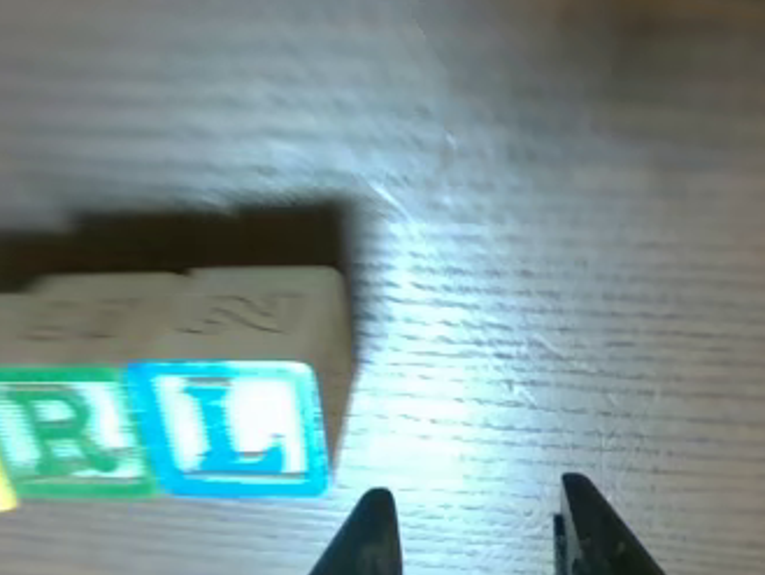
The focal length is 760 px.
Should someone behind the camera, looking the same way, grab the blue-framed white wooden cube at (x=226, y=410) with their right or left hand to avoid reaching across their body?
Left.
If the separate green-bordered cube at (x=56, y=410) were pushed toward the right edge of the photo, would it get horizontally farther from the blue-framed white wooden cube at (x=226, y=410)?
No.
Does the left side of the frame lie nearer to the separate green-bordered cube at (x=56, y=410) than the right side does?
Yes.
